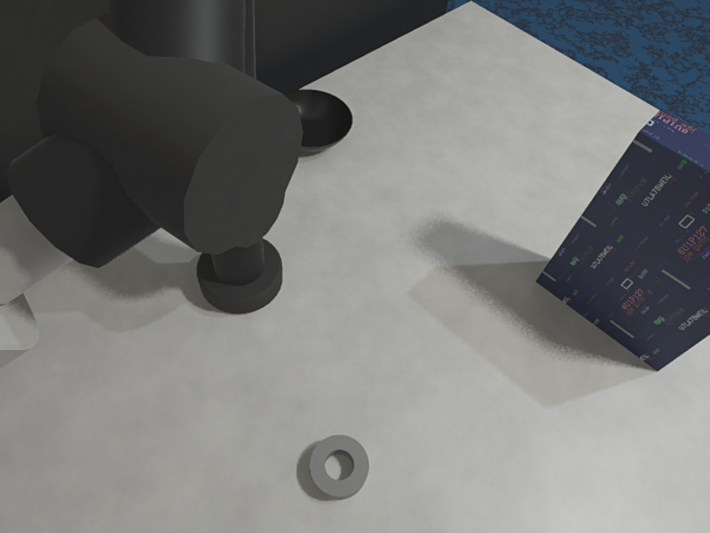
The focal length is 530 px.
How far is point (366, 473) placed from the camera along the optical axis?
56.7 cm

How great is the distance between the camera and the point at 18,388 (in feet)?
1.979

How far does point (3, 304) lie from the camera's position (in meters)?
0.271

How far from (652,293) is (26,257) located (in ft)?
2.078

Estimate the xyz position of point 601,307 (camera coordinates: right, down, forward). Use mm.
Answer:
(324, 54, 695)

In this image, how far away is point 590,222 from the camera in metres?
0.629

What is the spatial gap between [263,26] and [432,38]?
0.374m

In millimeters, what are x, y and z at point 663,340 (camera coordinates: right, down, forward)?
(383, 92, 654)

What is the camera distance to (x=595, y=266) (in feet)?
2.172

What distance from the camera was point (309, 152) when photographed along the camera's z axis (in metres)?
0.860

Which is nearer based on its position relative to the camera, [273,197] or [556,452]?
[273,197]

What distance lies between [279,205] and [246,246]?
0.059m

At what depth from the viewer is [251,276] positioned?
0.660 metres

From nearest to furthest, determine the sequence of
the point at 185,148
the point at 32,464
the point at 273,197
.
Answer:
1. the point at 185,148
2. the point at 273,197
3. the point at 32,464

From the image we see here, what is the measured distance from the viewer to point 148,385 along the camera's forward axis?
619mm

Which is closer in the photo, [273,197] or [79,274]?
[273,197]

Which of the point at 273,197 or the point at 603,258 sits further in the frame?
the point at 603,258

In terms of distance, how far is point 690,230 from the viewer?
54.7cm

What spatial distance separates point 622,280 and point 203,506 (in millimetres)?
547

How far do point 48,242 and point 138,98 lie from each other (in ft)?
0.277

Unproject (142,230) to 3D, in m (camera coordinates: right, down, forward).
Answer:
(-0.103, -0.017, 0.256)

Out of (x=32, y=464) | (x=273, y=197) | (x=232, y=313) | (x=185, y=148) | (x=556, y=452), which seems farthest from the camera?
(x=232, y=313)

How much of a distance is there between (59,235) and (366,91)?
2.626 ft
